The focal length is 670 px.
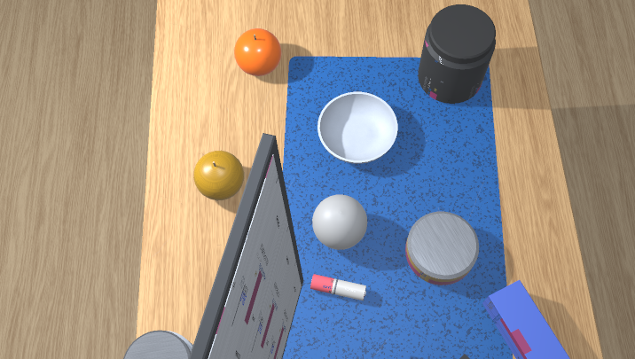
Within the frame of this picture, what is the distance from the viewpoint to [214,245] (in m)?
0.834

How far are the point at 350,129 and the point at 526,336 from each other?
34.0 centimetres

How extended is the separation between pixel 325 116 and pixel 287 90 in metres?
0.077

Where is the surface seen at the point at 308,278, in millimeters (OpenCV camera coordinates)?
(-11, 121, 812)

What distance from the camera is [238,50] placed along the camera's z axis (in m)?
0.891

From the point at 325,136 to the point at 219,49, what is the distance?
0.699 ft

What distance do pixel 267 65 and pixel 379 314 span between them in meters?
0.358

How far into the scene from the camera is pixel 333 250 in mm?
826

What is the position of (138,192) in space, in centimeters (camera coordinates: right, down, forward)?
(-44.9, 3.3, 167.4)

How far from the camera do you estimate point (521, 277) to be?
0.805 m

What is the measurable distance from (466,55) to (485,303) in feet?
0.977

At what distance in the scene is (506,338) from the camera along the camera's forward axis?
764mm

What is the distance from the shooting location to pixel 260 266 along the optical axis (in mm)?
441

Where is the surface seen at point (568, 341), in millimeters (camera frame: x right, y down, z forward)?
(293, 189, 773)

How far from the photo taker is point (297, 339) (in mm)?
783

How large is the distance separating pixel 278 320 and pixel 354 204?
23.6 centimetres

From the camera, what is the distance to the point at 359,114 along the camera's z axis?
895 millimetres

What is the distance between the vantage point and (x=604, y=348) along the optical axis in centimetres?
148.5
